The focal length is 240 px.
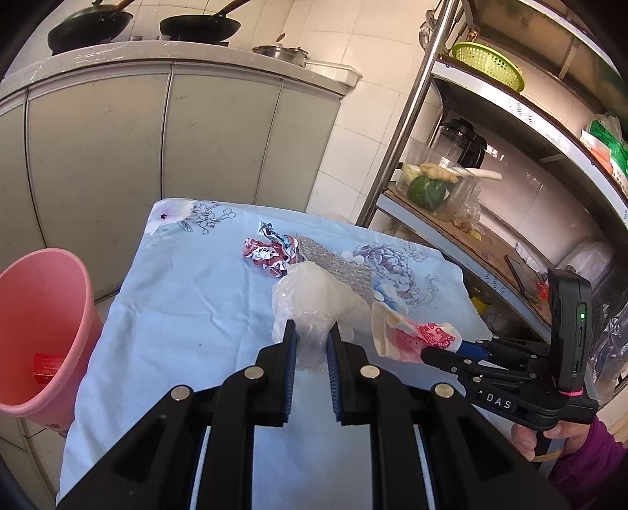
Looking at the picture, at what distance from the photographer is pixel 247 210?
35.2cm

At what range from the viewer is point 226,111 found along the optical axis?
58.1 cm

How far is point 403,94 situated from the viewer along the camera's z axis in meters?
0.74

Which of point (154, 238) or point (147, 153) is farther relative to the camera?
point (147, 153)

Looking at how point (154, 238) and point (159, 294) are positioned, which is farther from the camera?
point (154, 238)

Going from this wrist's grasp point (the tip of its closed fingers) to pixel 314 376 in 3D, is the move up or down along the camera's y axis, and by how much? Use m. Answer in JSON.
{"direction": "down", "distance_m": 0.065}

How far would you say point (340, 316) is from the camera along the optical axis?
0.428ft

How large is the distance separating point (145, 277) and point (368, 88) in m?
1.07

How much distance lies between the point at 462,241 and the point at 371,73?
82.1cm

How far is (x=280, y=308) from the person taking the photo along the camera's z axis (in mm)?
125

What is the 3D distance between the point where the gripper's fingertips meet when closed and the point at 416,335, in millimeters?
111

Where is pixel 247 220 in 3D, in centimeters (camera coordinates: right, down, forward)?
(-9.5, -6.7, 34.3)

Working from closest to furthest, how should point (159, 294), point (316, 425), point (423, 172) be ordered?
point (316, 425) → point (159, 294) → point (423, 172)

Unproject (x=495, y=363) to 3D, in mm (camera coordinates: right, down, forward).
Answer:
(177, 93, 171)

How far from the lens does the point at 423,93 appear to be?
1.371 ft

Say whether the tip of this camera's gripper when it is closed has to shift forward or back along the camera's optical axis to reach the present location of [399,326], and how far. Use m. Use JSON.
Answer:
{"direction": "forward", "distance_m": 0.062}

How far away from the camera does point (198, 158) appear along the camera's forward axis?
62.0 cm

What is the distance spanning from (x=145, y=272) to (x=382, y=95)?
3.404 feet

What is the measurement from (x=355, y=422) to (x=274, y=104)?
2.892 ft

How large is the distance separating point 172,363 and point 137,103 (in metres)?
0.59

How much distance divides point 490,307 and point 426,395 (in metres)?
0.90

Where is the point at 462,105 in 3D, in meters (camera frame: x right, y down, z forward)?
(0.521, -0.558, 0.577)

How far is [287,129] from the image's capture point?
814 millimetres

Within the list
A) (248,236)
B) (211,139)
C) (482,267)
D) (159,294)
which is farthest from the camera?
(211,139)

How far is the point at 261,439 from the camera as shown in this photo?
0.15 metres

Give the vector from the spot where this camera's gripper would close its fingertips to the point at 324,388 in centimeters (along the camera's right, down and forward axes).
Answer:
(1.1, 7.4, 6.7)

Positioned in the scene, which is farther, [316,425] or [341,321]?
[316,425]
